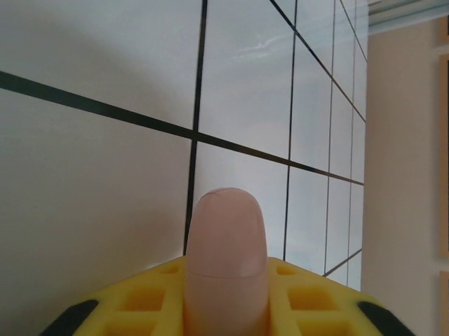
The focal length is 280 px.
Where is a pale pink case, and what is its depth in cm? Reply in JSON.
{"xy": [224, 230], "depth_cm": 6.3}
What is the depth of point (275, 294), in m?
0.065
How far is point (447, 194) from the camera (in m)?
0.430
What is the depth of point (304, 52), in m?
0.222
